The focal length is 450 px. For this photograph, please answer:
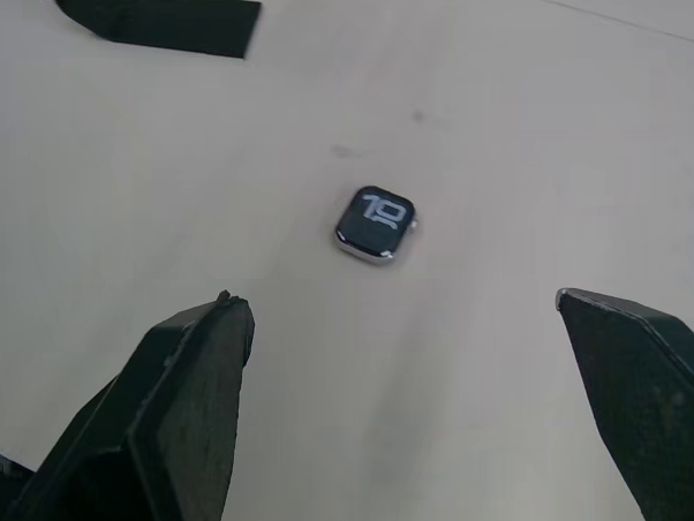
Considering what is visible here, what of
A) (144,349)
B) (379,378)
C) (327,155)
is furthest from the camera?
(327,155)

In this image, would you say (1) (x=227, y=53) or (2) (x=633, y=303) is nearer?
(2) (x=633, y=303)

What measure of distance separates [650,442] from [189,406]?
6.9 centimetres

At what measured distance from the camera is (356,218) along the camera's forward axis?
22.0 centimetres

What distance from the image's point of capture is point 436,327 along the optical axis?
20.4cm

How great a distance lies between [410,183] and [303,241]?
0.066m

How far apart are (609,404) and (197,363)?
2.80 inches

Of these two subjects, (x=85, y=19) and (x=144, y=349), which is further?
(x=85, y=19)

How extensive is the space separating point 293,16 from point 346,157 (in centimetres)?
12.3

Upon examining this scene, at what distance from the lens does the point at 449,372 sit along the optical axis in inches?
7.53

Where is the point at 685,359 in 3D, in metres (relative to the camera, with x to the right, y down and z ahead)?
(0.048, 0.014, 0.063)

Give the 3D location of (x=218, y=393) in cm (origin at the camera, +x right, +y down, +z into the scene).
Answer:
(-2.2, 2.3, 7.8)

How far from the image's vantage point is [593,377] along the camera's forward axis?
86mm

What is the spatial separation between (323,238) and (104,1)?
0.737 ft

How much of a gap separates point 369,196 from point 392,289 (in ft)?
0.156

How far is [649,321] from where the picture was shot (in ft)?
0.230

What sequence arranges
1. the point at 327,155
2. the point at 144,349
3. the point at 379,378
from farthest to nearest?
1. the point at 327,155
2. the point at 379,378
3. the point at 144,349

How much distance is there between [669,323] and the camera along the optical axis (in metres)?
0.070

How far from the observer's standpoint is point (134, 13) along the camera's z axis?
294 millimetres

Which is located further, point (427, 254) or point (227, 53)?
point (227, 53)

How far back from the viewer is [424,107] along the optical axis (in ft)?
0.872

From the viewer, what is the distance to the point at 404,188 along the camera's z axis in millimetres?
241

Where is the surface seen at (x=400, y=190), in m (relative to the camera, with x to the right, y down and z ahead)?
(0.028, -0.037, 0.240)
